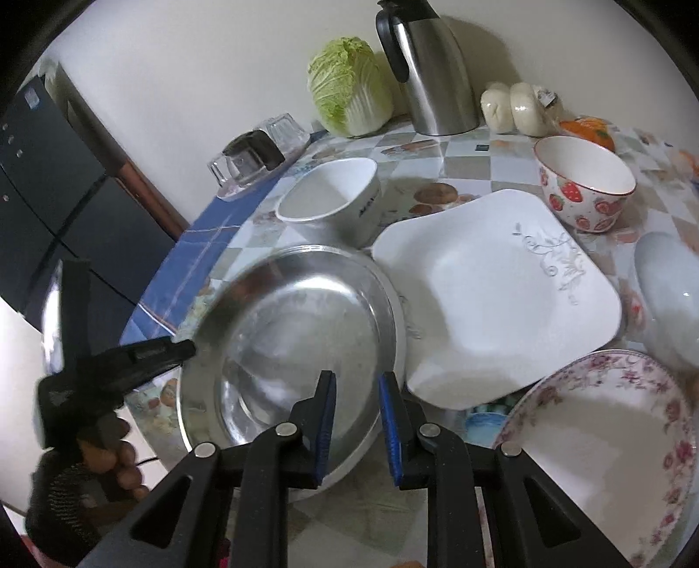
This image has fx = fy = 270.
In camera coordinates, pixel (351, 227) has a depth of 254 millimetres.
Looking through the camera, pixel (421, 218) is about 231 millimetres away.
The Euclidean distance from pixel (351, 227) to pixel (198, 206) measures 1234 millimetres.
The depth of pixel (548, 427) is 122 millimetres.
